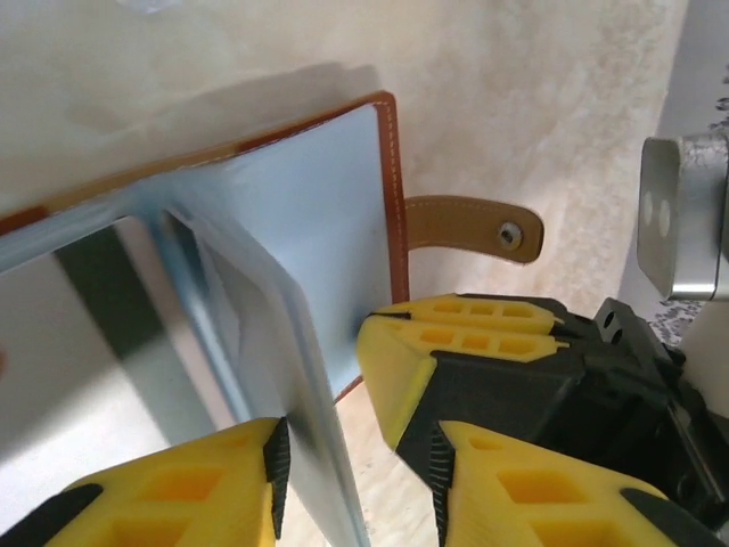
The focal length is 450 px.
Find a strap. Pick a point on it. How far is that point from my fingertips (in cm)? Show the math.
Where the fingertips would meet: pixel (360, 440), depth ≈ 9.4 cm
Strap: pixel (484, 227), depth ≈ 15.4 cm
Forward = object depth - fingertip depth = 15.4 - 9.4 = 6.0 cm
Right of the fingertips ≈ 4.3 cm
Down from the fingertips ≈ -5.1 cm
Distance = √(forward² + right² + down²) = √(6.0² + 4.3² + (-5.1)²) = 9.0 cm
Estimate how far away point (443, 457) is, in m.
0.083
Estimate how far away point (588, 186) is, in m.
0.344
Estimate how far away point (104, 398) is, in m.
0.107
